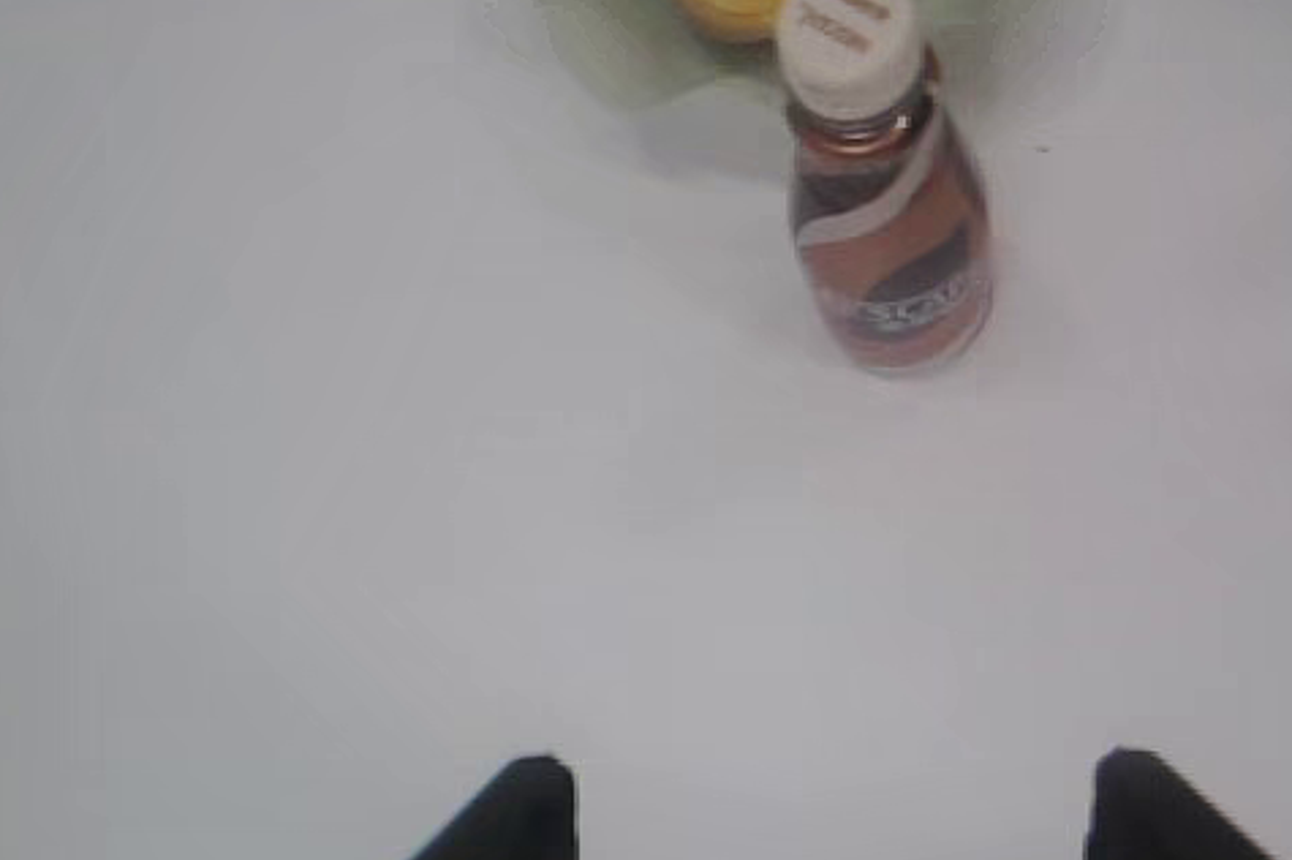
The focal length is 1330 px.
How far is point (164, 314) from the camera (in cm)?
50.2
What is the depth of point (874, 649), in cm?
42.6
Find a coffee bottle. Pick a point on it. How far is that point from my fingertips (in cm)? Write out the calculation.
Where the fingertips would meet: pixel (829, 848), depth ~ 12.0 cm
Coffee bottle: pixel (890, 216), depth ~ 34.5 cm
Ahead = object depth - fingertip depth = 34.5 - 12.0 = 22.5 cm
Right of the fingertips ~ 2.0 cm
Down from the fingertips ~ -10.4 cm
Distance = sqrt(ahead**2 + right**2 + down**2) = sqrt(22.5**2 + 2.0**2 + (-10.4)**2) = 24.9 cm
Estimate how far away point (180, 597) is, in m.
0.474
